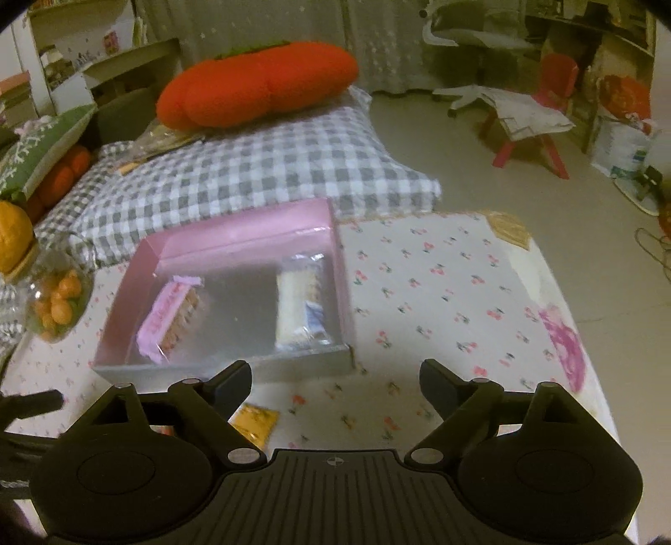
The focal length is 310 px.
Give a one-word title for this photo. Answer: Snacks
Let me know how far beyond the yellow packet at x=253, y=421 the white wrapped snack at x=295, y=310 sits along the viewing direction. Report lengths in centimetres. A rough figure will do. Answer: 5 cm
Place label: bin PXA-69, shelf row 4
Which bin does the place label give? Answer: Bin PXA-69
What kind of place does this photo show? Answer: It looks like a room indoors, with furniture and a pale floor.
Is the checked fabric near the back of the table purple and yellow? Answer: No, the checked fabric is grey and white.
